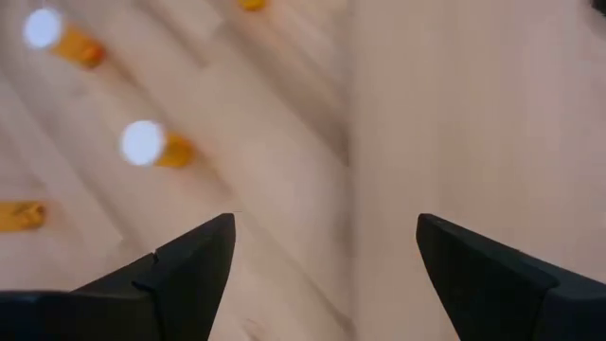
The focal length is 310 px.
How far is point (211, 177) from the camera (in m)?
0.353
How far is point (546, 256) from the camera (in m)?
0.243
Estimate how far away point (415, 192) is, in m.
0.266
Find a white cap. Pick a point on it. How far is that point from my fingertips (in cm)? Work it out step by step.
Where the fingertips would meet: at (329, 224), depth: about 10.9 cm
White cap: at (144, 136), depth: about 29.9 cm
Ahead = object depth - fingertip depth = 29.9 - 10.9 = 19.0 cm
Right of the fingertips: about -16.3 cm
Down from the fingertips: about -5.3 cm
Total distance = sqrt(ahead^2 + right^2 + down^2) = sqrt(19.0^2 + (-16.3)^2 + (-5.3)^2) = 25.6 cm
